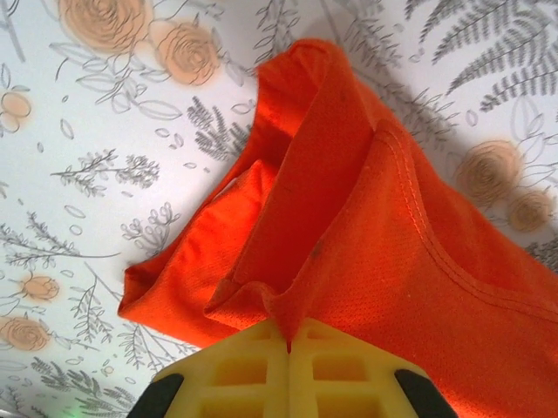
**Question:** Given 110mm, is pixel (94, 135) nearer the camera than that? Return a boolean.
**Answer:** False

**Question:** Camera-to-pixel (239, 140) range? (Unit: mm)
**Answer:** 178mm.

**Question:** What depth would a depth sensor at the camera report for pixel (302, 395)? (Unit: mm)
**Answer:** 58mm.

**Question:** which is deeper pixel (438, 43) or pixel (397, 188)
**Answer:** Pixel (438, 43).

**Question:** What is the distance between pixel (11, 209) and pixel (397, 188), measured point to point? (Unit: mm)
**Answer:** 199mm.

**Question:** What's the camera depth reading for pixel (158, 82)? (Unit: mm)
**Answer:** 164mm.

